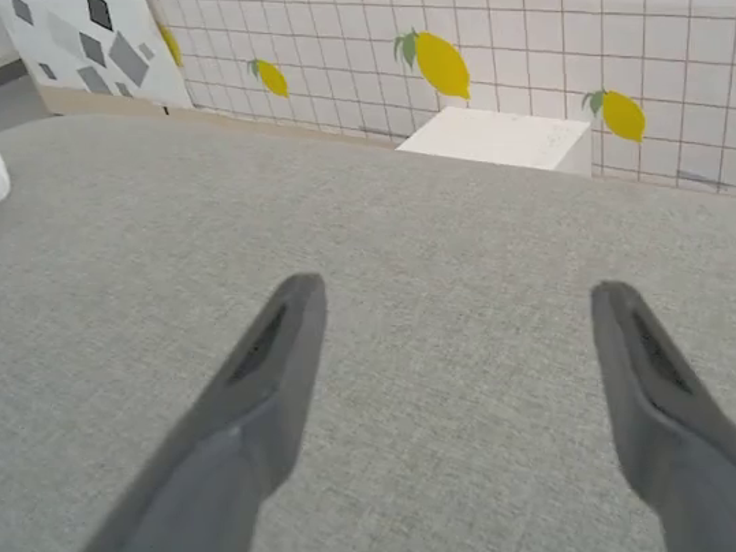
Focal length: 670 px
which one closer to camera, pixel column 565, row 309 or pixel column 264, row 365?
That's pixel column 264, row 365.
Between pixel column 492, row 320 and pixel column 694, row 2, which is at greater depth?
I'd go with pixel column 694, row 2.
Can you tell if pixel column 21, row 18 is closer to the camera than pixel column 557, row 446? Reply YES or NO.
NO
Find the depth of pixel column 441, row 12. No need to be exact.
87 centimetres from the camera.
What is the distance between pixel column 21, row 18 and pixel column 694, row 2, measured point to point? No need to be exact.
They're about 137 centimetres apart.
